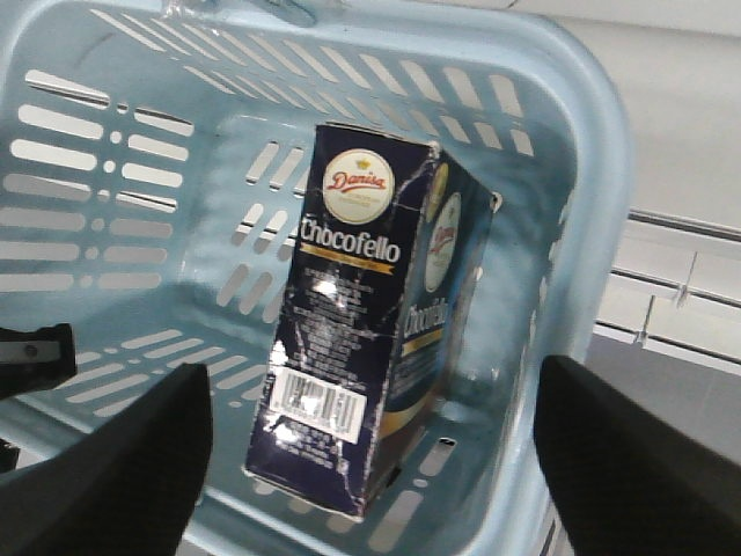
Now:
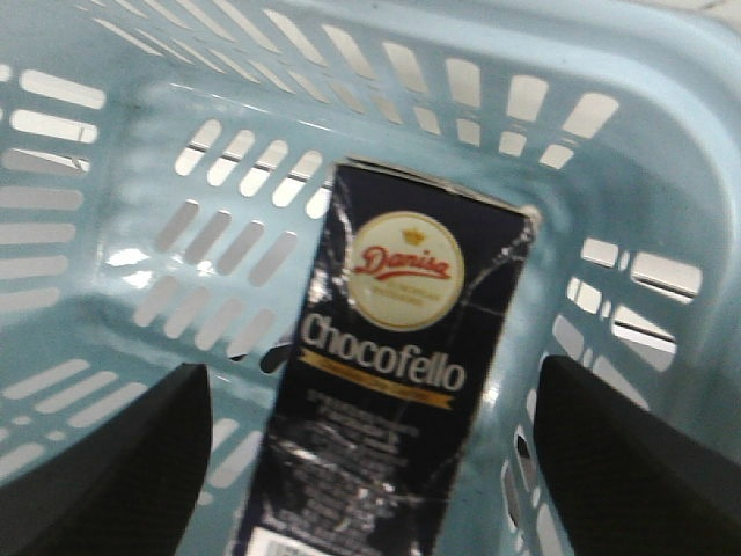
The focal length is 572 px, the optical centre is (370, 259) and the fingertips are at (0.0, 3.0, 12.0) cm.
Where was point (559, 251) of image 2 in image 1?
[545, 226]
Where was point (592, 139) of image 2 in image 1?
[525, 118]
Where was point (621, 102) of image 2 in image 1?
[510, 79]
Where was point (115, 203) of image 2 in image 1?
[202, 209]
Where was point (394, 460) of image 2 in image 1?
[358, 309]
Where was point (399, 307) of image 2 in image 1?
[356, 209]
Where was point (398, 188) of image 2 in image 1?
[354, 136]
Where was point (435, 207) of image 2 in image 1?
[376, 146]
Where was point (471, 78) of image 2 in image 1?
[423, 75]
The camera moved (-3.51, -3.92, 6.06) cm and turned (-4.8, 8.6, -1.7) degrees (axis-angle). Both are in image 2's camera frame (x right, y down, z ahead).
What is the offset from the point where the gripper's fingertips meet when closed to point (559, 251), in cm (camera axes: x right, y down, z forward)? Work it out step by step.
In image 1: (545, 226)
Lens distortion: small
With the camera's turn undone = (545, 226) rotated by (4.8, -8.6, 1.7) degrees = (457, 183)
Disparity in x = 457 − 559 = -102 px
Pixels from centre = 457 − 370 = 87 px
Depth = (focal length × move right − pixels from centre × move ahead) ÷ disparity = (572 × (-3.51) − 87 × 6.06) ÷ (-102) = (-2007.72 − 527.22) ÷ (-102) = -2534.94 ÷ (-102) = 24.9 cm
Right of the camera = (x − centre x) × depth ÷ focal length = (559 − 370) × 24.9 ÷ 572 = 8.2 cm
Down from the camera = (y − centre y) × depth ÷ focal length = (251 − 259) × 24.9 ÷ 572 = -0.3 cm
Offset = (right, down, depth) − fingertips = (8.2, -0.3, 24.9) − (0.0, 3.0, 12.0) = (8.2, -3.3, 12.9) cm
Between the fingers? no
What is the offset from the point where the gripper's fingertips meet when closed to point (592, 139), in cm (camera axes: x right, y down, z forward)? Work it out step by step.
In image 1: (525, 118)
Lens distortion: small
With the camera's turn undone = (525, 118) rotated by (4.8, -8.6, 1.7) degrees = (443, 74)
Disparity in x = 443 − 592 = -149 px
Pixels from centre = 443 − 370 = 73 px
Depth = (focal length × move right − pixels from centre × move ahead) ÷ disparity = (572 × (-3.51) − 73 × 6.06) ÷ (-149) = (-2007.72 − 442.38) ÷ (-149) = -2450.1 ÷ (-149) = 16.4 cm
Right of the camera = (x − centre x) × depth ÷ focal length = (592 − 370) × 16.4 ÷ 572 = 6.4 cm
Down from the camera = (y − centre y) × depth ÷ focal length = (139 − 259) × 16.4 ÷ 572 = -3.4 cm
Offset = (right, down, depth) − fingertips = (6.4, -3.4, 16.4) − (0.0, 3.0, 12.0) = (6.4, -6.4, 4.4) cm
Between the fingers? no
